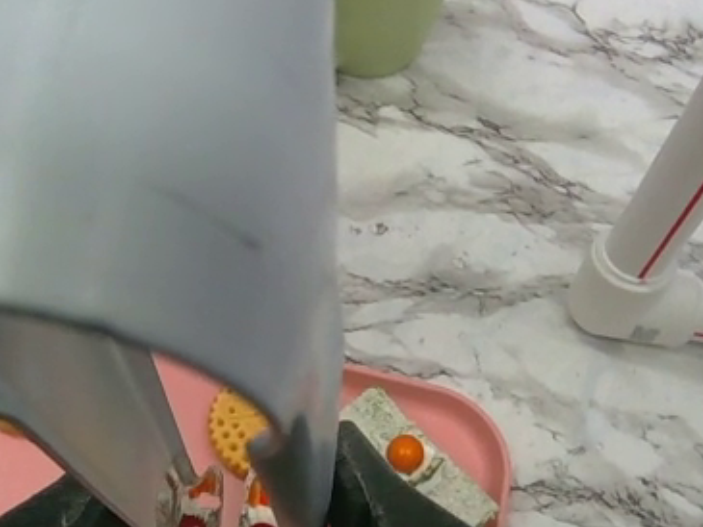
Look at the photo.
range to the point at [451, 293] (mm)	359
the point at [648, 397] to the point at [372, 312] straight line (mm)	124
the point at [599, 43] compared to the point at [648, 397], nearer	point at [648, 397]
Euclidean the point at [197, 70]–the point at [599, 43] (mm)	433
Distance (the point at [430, 199], the point at [451, 293]) (mm)	56
depth at the point at [197, 70] (mm)	73
the point at [430, 199] depth (mm)	390
